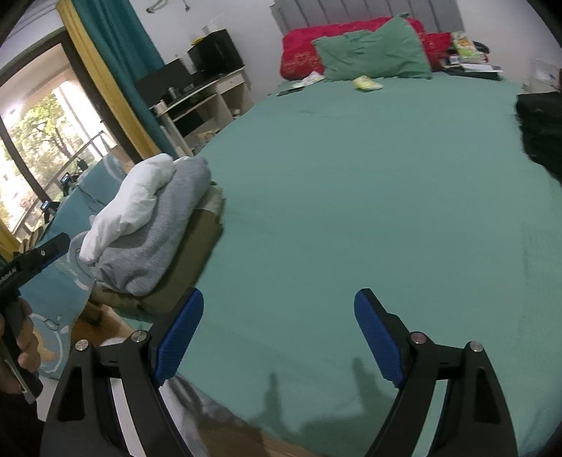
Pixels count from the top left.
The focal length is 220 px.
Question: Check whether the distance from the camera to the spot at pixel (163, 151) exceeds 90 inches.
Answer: nope

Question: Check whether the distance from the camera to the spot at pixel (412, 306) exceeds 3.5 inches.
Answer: yep

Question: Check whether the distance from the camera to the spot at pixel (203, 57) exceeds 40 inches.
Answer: yep

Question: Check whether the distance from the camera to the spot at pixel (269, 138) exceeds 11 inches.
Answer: yep

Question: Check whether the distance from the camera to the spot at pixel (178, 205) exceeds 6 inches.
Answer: yep

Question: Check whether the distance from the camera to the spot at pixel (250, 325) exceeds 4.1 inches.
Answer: yep

